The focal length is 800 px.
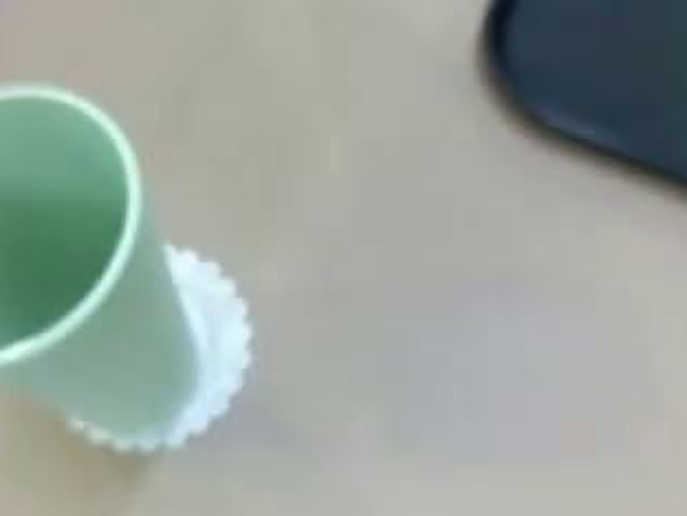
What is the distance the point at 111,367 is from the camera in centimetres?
24.2

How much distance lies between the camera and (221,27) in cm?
43.3

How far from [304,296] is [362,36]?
15.3 cm

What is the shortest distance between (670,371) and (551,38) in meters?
0.19

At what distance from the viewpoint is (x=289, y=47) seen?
427mm

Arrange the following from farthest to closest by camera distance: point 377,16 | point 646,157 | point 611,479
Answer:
point 377,16 > point 646,157 > point 611,479

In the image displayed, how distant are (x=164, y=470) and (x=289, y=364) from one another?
7.4 centimetres

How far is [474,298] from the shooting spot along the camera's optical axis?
0.37 meters

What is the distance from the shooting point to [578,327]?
14.37 inches

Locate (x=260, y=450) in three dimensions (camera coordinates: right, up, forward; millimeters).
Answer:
(-35, -85, 345)

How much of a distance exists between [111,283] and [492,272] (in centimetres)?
21.7

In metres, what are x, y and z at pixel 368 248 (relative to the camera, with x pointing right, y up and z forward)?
(0.012, 0.005, 0.381)

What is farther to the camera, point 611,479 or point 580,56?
point 580,56

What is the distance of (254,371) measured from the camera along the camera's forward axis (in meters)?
0.36

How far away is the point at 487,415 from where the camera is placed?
0.35 m

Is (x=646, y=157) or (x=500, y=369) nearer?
(x=500, y=369)

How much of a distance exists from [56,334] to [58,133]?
0.243 feet

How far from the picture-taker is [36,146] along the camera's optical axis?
24.6cm

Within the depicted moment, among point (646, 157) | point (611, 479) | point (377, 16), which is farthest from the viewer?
point (377, 16)

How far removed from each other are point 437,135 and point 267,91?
0.09 meters

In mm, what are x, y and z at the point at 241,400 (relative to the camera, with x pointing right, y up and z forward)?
(-45, -64, 353)

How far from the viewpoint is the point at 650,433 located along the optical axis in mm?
345
